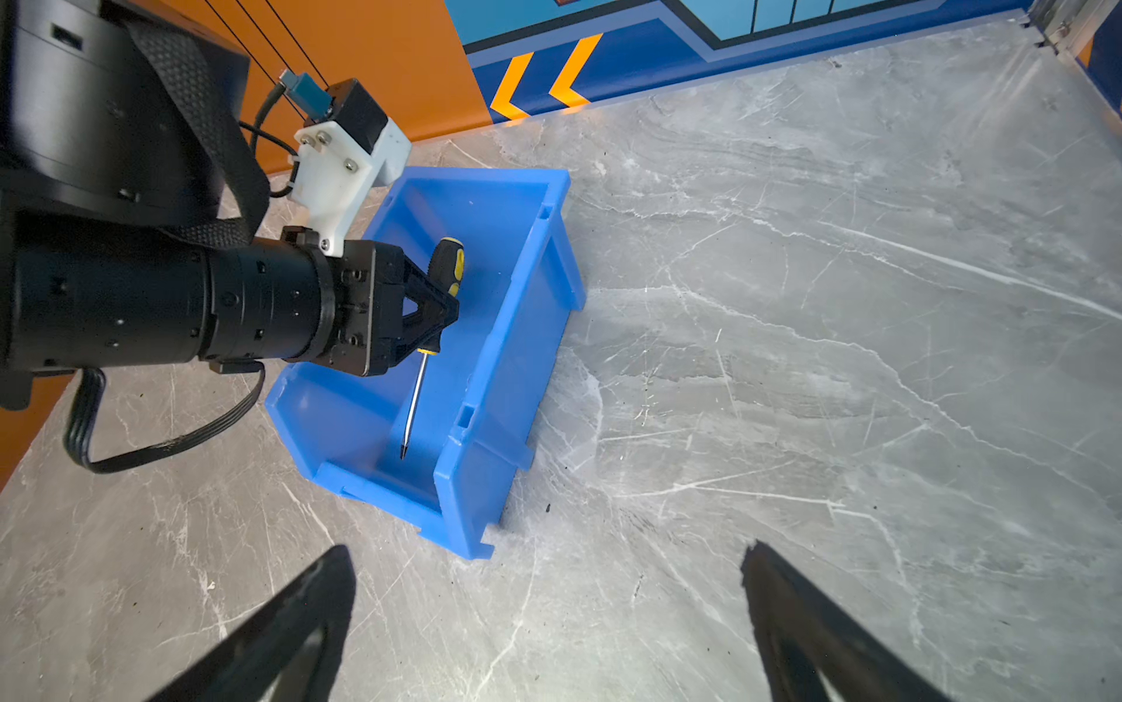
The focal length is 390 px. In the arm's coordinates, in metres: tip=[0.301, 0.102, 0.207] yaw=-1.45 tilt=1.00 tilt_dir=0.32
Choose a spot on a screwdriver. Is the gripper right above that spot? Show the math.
Screwdriver: at (446, 264)
Spot straight below the gripper: (631, 568)
Offset right in the picture ~ -0.109 m
Offset up in the picture ~ 0.191 m
Picture right, in the arm's axes = (cos(yaw), sin(yaw)) = (cos(-1.45), sin(-1.45)) = (0.121, -0.993)
Picture up, in the arm's axes = (-sin(yaw), cos(yaw)) = (0.993, 0.121)
Move = offset right * picture right + offset up * picture up = -0.109 * (0.121, -0.993) + 0.191 * (0.993, 0.121) = (0.176, 0.131) m
Goal = tip + move = (0.301, 0.102) + (0.176, 0.131) = (0.477, 0.233) m
Length of the move = sqrt(0.176**2 + 0.131**2) = 0.219 m
Lined up (within 0.02 m)? 0.219 >= 0.02, so no
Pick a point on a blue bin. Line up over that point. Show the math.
Blue bin: at (336, 415)
Spot straight below the gripper: (631, 568)
Offset right in the picture ~ -0.207 m
Offset up in the picture ~ 0.099 m
Picture right, in the arm's axes = (cos(yaw), sin(yaw)) = (cos(-1.45), sin(-1.45)) = (0.121, -0.993)
Picture up, in the arm's axes = (-sin(yaw), cos(yaw)) = (0.993, 0.121)
Move = offset right * picture right + offset up * picture up = -0.207 * (0.121, -0.993) + 0.099 * (0.993, 0.121) = (0.073, 0.218) m
Goal = tip + move = (0.301, 0.102) + (0.073, 0.218) = (0.374, 0.320) m
Length of the move = sqrt(0.073**2 + 0.218**2) = 0.230 m
Lined up before moving (within 0.02 m)? 0.230 >= 0.02, so no
